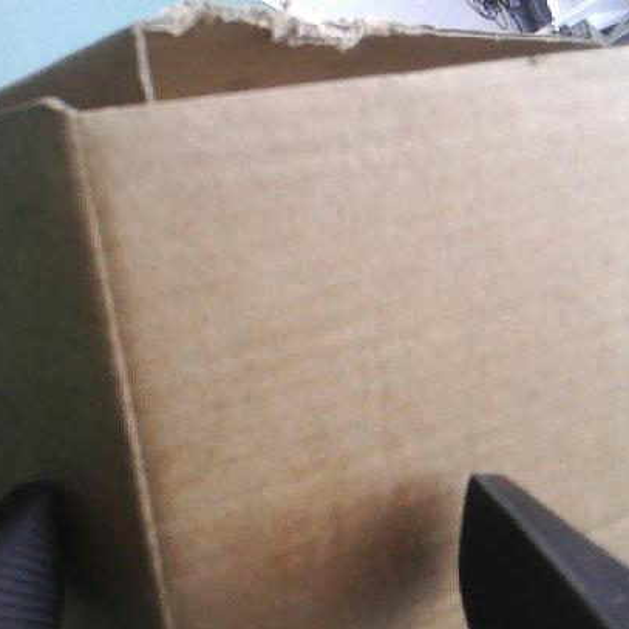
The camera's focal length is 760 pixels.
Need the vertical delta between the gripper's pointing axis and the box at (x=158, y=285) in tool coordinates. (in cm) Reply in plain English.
Offset is 4.3 cm up.
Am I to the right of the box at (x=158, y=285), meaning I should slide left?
Yes.
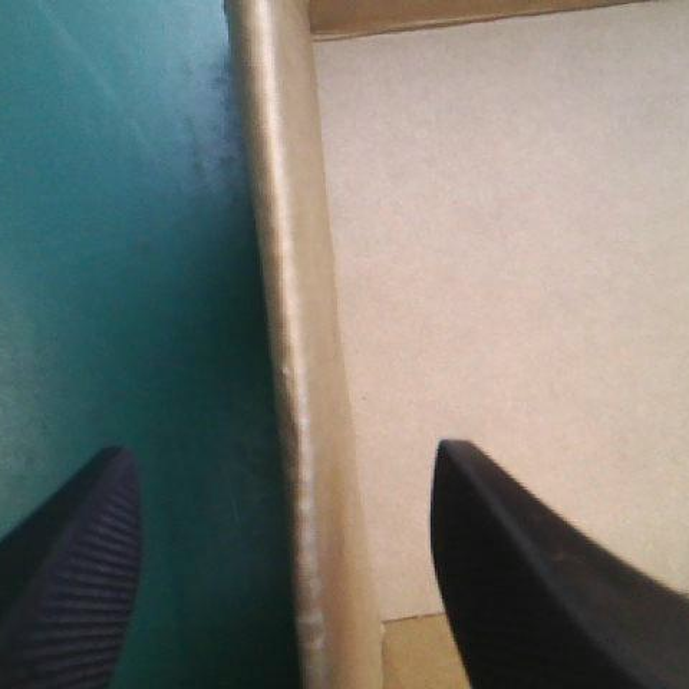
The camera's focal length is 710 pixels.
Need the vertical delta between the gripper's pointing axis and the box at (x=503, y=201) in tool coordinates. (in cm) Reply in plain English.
Offset is 2.8 cm up.
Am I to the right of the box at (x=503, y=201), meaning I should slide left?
No.
